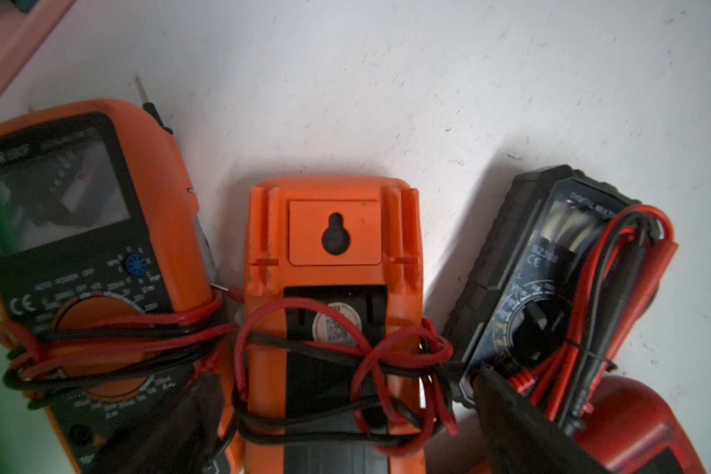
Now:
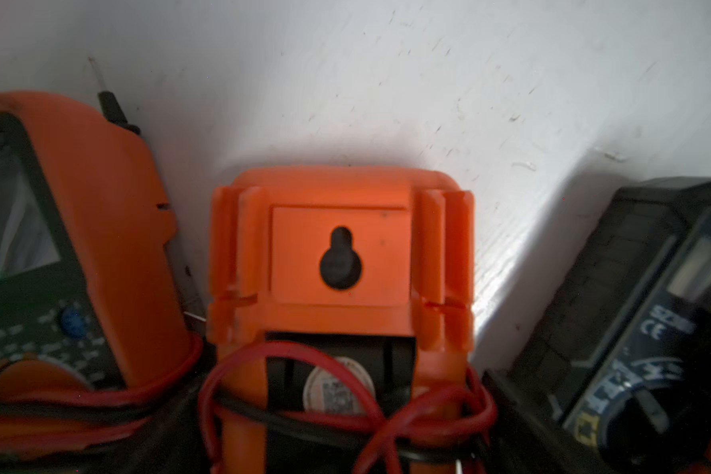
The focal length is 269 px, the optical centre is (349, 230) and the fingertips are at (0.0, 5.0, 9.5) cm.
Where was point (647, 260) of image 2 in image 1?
[527, 216]
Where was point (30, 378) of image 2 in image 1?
[97, 311]
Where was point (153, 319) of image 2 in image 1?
[190, 267]
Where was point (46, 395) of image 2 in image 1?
[116, 320]
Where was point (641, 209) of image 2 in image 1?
[525, 186]
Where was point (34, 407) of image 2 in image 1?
[107, 330]
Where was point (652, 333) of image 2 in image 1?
[533, 263]
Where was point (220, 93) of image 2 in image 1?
[238, 107]
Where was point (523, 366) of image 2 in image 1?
[462, 302]
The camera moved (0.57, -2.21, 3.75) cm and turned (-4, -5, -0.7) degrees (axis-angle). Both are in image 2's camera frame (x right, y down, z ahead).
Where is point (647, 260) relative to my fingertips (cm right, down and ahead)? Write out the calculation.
Match in image 1: (527, 216)
Lens distortion: small
Corrected for the turn = (527, 216) rotated by (4, 5, 0.7) degrees = (564, 198)
Parallax in x = 564 − 647 = -83 px
Pixels from centre = 564 − 349 = 215 px
Depth = (focal length × move right − pixels from centre × move ahead) / parallax = (269 × 0.57 − 215 × 3.75) / (-83) = (153.33 − 806.25) / (-83) = -652.92 / (-83) = 7.9 cm
Right of the camera = (x − centre x) × depth / focal length = (647 − 349) × 7.9 / 269 = 8.8 cm
Down from the camera = (y − centre y) × depth / focal length = (260 − 230) × 7.9 / 269 = 0.9 cm
Offset = (right, down, depth) − fingertips = (8.8, 0.9, 7.9) − (0.0, 5.0, 9.5) = (8.8, -4.1, -1.6) cm
Would the fingertips close on that exact spot? no
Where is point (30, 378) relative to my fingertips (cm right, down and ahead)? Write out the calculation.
Match in image 1: (97, 311)
Lens distortion: small
Corrected for the turn = (97, 311) rotated by (4, 5, 0.7) degrees = (141, 283)
Parallax in x = 141 − 30 = 111 px
Pixels from centre = 141 − 349 = -208 px
Depth = (focal length × move right − pixels from centre × move ahead) / parallax = (269 × 0.57 − (-208) × 3.75) / 111 = (153.33 − (-780)) / 111 = 933.33 / 111 = 8.4 cm
Right of the camera ≈ -10.0 cm
Down from the camera ≈ 4.4 cm
Offset = (right, down, depth) − fingertips = (-10.0, 4.4, 8.4) − (0.0, 5.0, 9.5) = (-10.0, -0.6, -1.1) cm
Would the fingertips close on that exact spot? no
